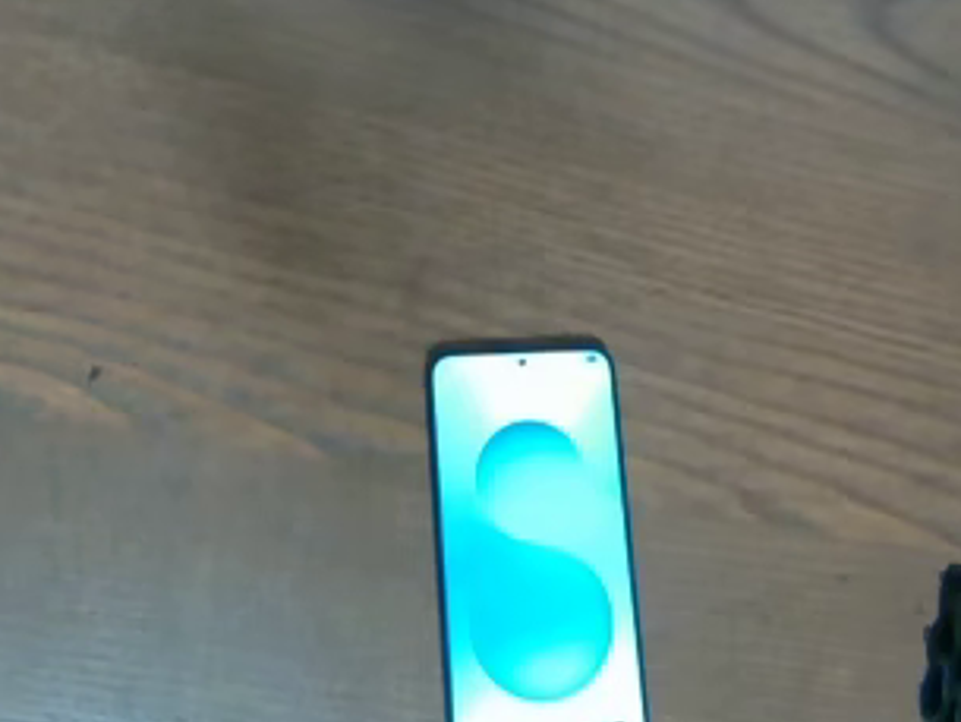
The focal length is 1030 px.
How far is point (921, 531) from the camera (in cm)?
42.9
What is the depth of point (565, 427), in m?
0.398
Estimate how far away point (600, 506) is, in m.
0.394
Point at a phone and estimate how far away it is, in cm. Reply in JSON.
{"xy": [540, 603], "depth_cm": 38.1}
